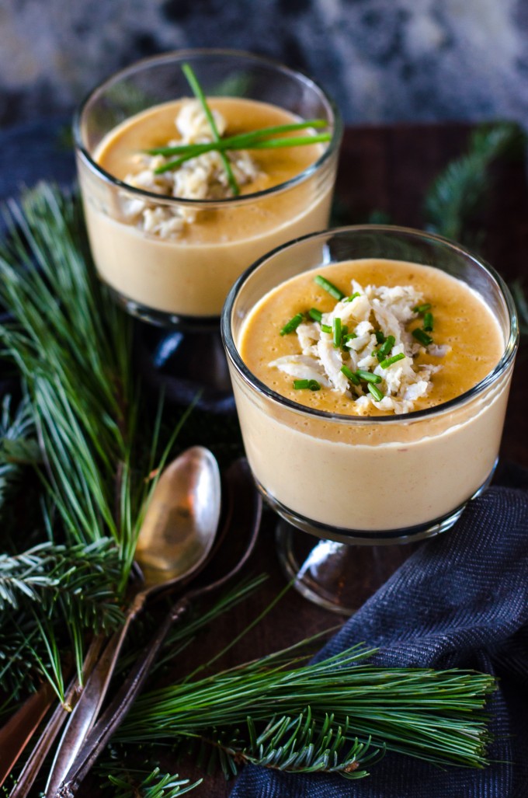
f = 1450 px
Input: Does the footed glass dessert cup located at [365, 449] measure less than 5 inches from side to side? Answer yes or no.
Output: yes
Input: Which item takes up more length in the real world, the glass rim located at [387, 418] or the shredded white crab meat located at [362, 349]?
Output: the glass rim
